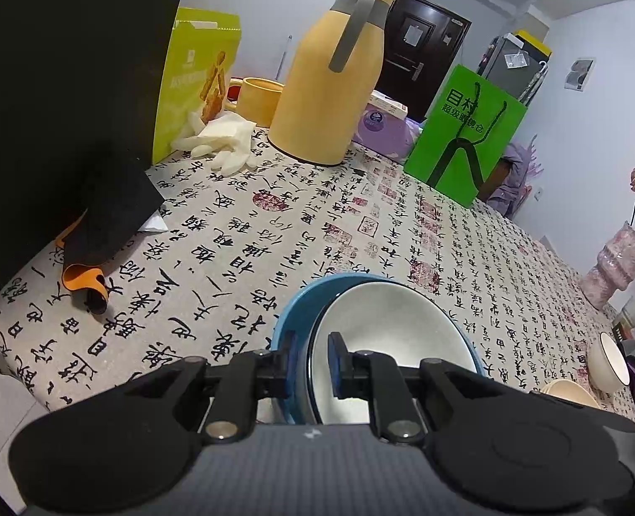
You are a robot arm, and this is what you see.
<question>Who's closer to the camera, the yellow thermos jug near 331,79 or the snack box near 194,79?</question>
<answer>snack box</answer>
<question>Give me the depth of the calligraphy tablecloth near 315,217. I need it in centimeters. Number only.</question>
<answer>39.1</answer>
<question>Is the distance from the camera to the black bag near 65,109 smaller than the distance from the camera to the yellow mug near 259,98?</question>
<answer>yes</answer>
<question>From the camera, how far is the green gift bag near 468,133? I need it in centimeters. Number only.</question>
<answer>56.9</answer>
